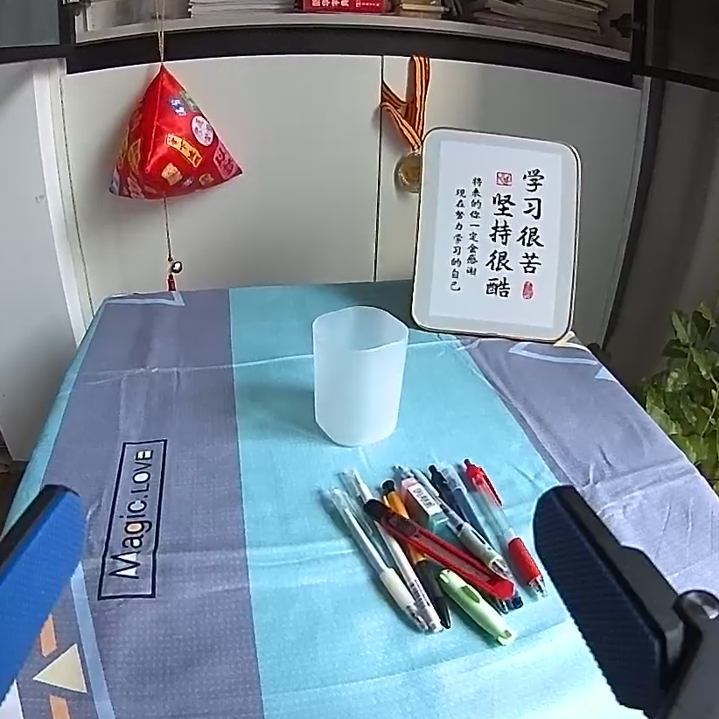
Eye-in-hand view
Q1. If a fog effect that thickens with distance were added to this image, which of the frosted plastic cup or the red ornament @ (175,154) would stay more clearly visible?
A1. The frosted plastic cup.

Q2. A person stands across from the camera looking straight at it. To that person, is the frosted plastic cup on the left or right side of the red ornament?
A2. Left.

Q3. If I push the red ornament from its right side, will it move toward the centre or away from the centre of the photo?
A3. Away from the centre.

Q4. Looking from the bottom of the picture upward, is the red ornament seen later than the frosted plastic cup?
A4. Yes.

